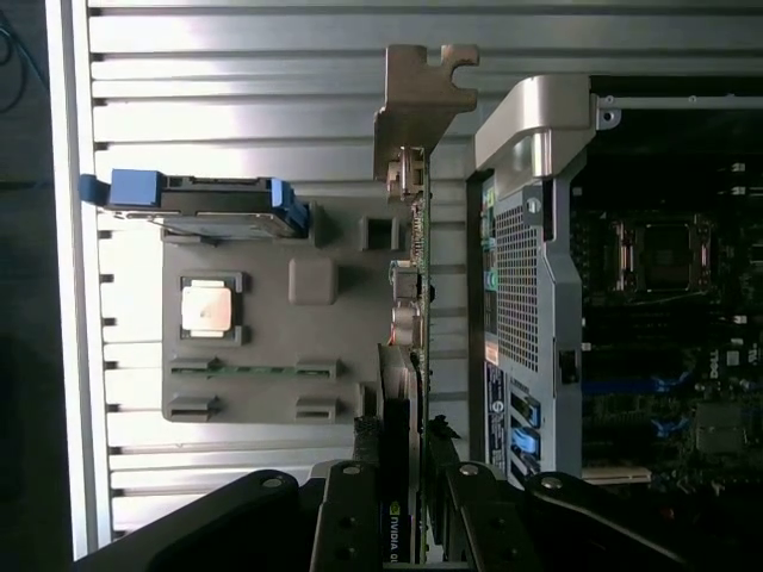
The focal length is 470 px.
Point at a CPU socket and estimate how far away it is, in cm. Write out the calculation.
Position in the image: (663, 250)
Opposite edges: (616, 255), (709, 255)
Size in the image = 709 - 616 = 93 px
Actual size ~ 8.7 cm
Depth = focal length * actual size / size in the image = 470 * 8.7 / 93 = 44.0 cm
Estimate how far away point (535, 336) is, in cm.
30.0
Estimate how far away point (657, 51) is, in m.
0.439
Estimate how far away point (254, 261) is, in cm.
42.2
